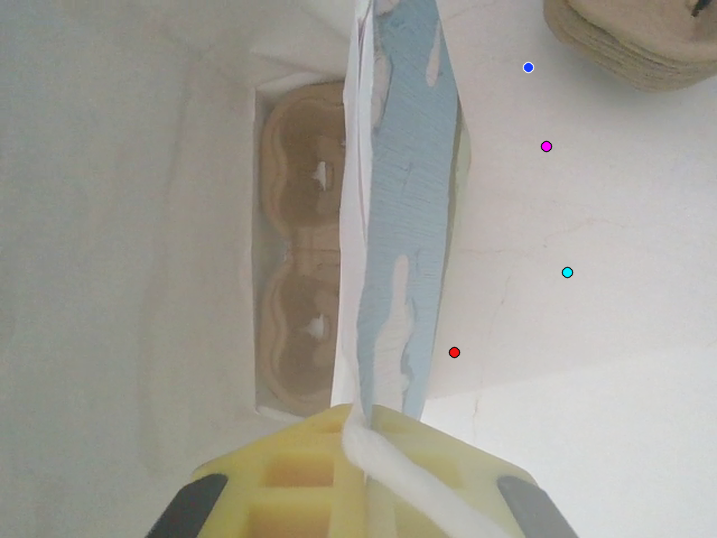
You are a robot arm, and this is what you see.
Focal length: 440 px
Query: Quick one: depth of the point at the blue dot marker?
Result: around 11.5 inches
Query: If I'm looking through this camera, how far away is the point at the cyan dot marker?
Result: around 11.3 inches
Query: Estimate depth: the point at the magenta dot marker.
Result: around 11.4 inches
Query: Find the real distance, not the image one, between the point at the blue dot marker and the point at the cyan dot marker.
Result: around 5.5 inches
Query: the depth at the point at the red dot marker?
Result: around 12.2 inches
